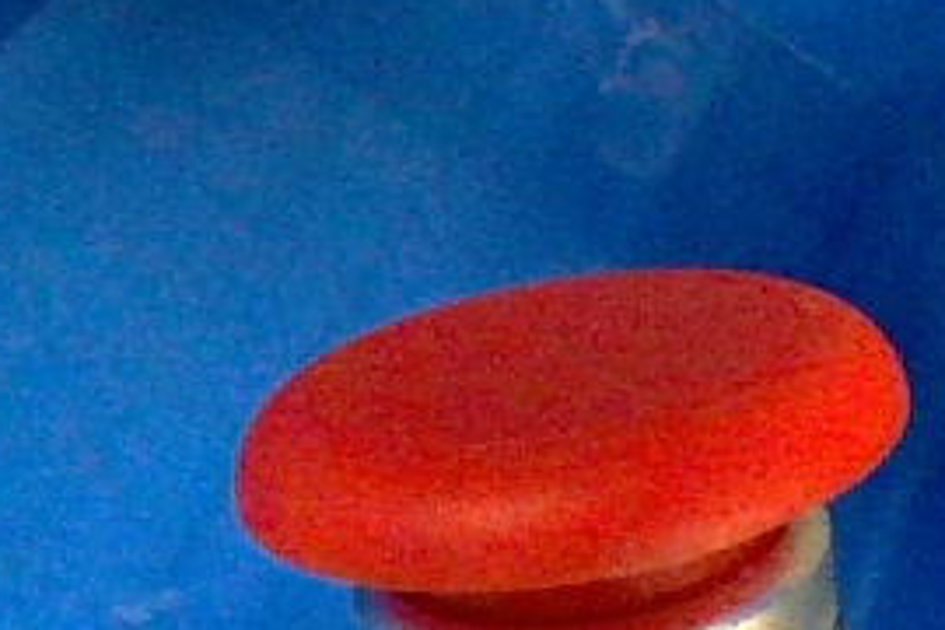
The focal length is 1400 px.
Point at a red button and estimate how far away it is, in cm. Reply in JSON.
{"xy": [603, 432], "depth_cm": 7.3}
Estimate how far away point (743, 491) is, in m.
0.07
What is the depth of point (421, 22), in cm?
46.1
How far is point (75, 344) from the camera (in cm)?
37.9
